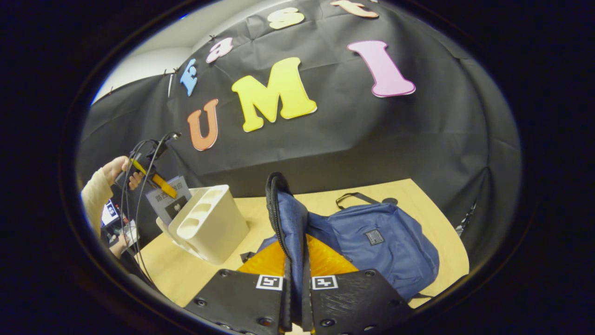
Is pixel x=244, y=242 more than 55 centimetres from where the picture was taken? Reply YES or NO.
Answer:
NO
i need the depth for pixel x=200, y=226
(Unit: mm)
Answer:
274 millimetres
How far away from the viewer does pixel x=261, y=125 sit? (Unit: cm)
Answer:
59.6 centimetres
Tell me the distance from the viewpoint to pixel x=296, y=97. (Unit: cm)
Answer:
50.4 centimetres
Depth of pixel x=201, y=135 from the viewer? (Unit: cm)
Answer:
73.2 centimetres
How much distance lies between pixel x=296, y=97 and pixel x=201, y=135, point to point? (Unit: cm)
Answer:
61.9 centimetres
